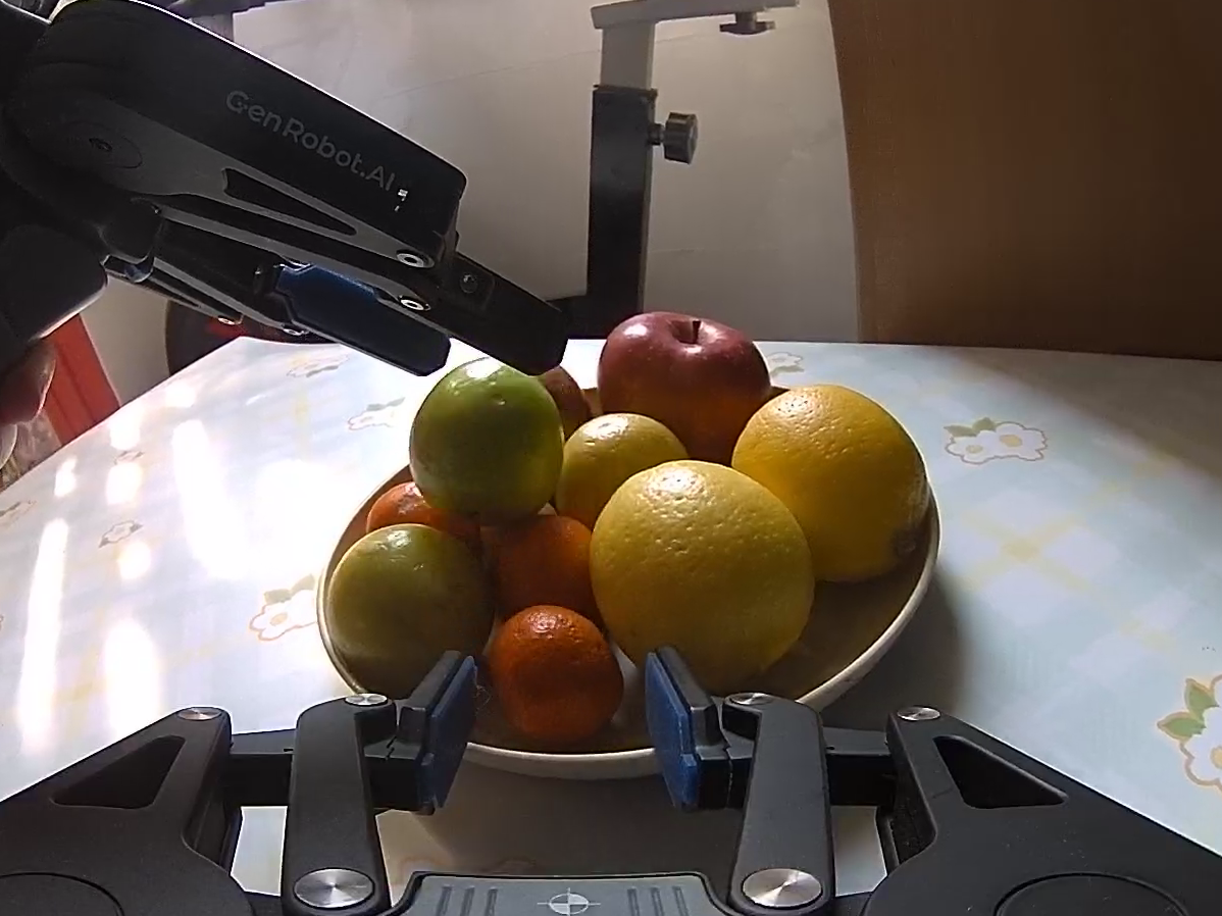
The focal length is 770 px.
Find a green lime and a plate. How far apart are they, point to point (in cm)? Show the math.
Green lime: pixel (484, 452), depth ≈ 20.8 cm
Plate: pixel (852, 627), depth ≈ 19.7 cm
Offset across the image ≈ 11.2 cm
Depth offset = 20.8 - 19.7 = 1.1 cm
Straight-line distance = √(offset across the image² + depth offset²) = √(11.2² + 1.1²) = 11.3 cm
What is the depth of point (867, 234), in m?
0.392
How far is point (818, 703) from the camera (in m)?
0.161
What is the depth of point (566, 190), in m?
1.064
